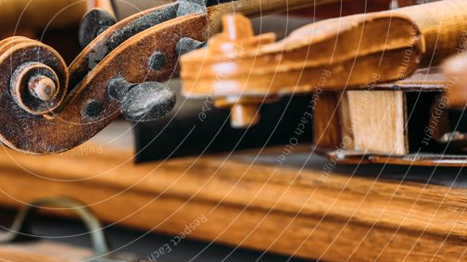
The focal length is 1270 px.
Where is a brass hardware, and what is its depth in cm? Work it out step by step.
Position in the image: (84, 216)
Edge pixels: (18, 214), (136, 258)
Span in pixels = √((136 − 18)² + (258 − 214)²) = 126 px
True span ≈ 6.9 cm
Depth = focal length × true span / span in pixels = 1270 × 6.9 / 126 = 69.5 cm
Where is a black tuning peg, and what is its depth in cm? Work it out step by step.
Position in the image: (143, 99)
Edge pixels: (109, 94), (174, 104)
Span in pixels = √((174 − 109)² + (104 − 94)²) = 66 px
True span ≈ 2.7 cm
Depth = focal length × true span / span in pixels = 1270 × 2.7 / 66 = 52.0 cm
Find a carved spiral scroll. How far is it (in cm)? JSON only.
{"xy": [48, 96], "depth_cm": 51.7}
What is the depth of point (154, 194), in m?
0.704
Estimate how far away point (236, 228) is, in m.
0.668
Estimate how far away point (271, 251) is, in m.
0.659
